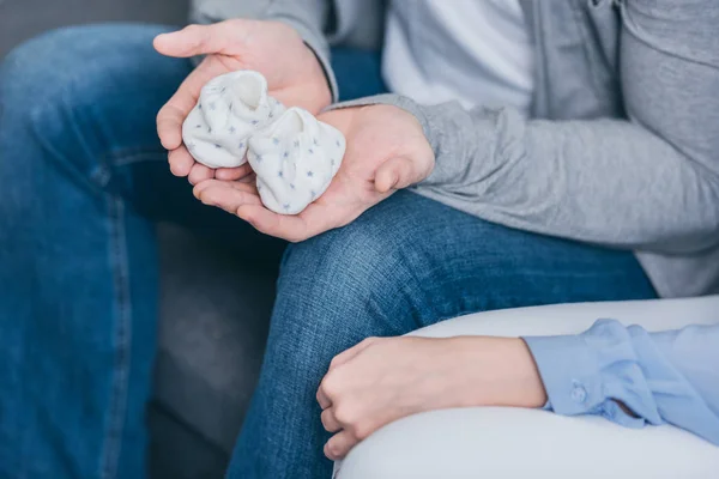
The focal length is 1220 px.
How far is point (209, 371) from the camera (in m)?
1.498
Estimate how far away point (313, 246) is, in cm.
118.4
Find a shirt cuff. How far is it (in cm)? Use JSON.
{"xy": [567, 373], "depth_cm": 106.7}
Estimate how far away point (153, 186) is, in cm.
141.0
